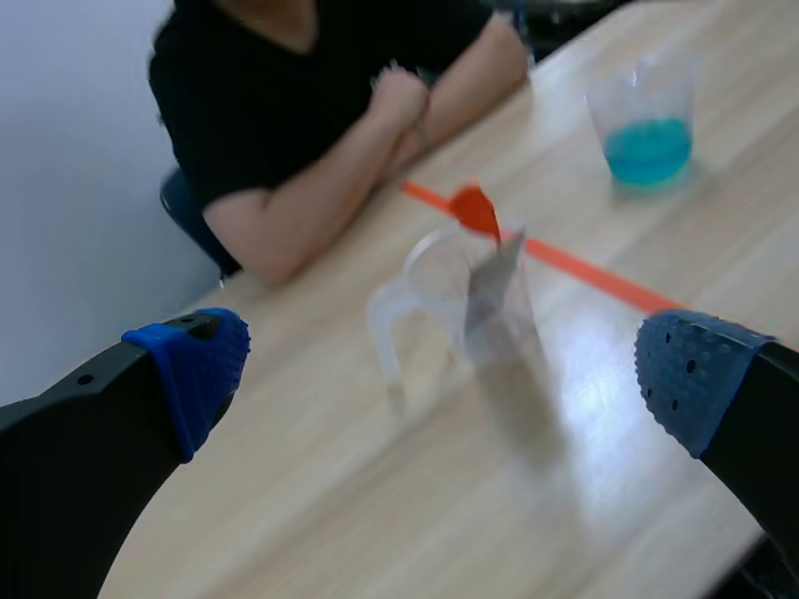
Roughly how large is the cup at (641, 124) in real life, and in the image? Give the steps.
True size ≈ 12.7 cm
Edges: (641, 61), (641, 185)
Apparent size = 185 - 61 = 124 px
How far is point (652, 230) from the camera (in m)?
0.431
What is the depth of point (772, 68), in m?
0.529
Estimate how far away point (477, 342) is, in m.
0.378
